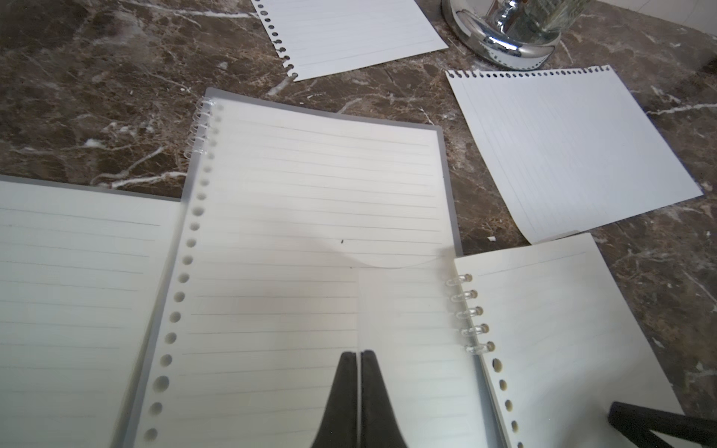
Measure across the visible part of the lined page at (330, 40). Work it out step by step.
Real size ≈ 17.9 cm
Edge pixels: (271, 40), (441, 40)
Size in the image = 441 − 271 = 170 px
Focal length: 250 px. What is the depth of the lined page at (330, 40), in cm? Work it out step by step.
Depth = focal length × real size / size in the image = 250 × 17.9 / 170 = 26.3 cm
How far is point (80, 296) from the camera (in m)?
0.131
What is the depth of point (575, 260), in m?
0.200
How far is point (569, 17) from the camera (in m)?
0.268
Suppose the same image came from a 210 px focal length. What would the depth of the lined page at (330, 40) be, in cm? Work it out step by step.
Depth = focal length × real size / size in the image = 210 × 17.9 / 170 = 22.1 cm
